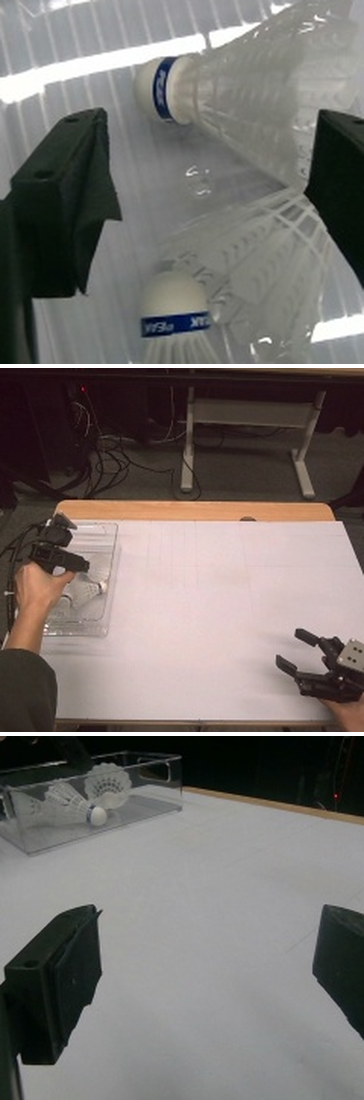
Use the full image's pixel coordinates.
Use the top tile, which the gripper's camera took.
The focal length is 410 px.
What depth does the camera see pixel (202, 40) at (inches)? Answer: 7 in
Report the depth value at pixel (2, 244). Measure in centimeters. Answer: 7 cm
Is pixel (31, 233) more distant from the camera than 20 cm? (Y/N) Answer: N
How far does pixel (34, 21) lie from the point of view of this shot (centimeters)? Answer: 18 cm
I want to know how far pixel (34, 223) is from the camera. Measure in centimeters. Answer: 8 cm
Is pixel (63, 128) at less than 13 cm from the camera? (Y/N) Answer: Y
